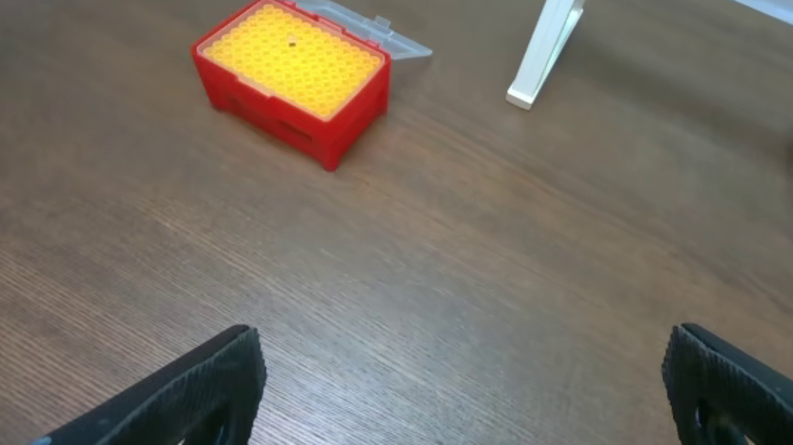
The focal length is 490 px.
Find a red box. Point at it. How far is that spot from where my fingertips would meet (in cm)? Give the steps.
Where the fingertips would meet: at (465, 332), depth: about 9.9 cm
Red box: at (323, 136), depth: about 34.2 cm
Forward = object depth - fingertip depth = 34.2 - 9.9 = 24.3 cm
Right of the fingertips: about -9.9 cm
Down from the fingertips: about -6.3 cm
Distance = sqrt(forward^2 + right^2 + down^2) = sqrt(24.3^2 + (-9.9)^2 + (-6.3)^2) = 27.0 cm
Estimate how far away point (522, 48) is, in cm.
48.9
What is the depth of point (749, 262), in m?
0.40
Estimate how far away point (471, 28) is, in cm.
49.1
